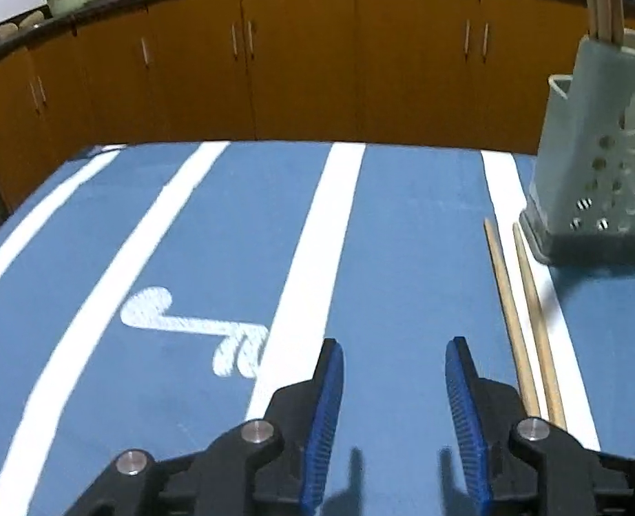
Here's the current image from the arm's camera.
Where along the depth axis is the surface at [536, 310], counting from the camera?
~8.2 inches.

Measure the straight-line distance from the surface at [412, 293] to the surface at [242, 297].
~3.8 inches.

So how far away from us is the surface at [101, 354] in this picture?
~8.6 inches.

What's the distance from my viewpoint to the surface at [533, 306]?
~8.3 inches.

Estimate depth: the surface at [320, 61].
~51.2 inches.

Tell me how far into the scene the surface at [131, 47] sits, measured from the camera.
~53.7 inches.

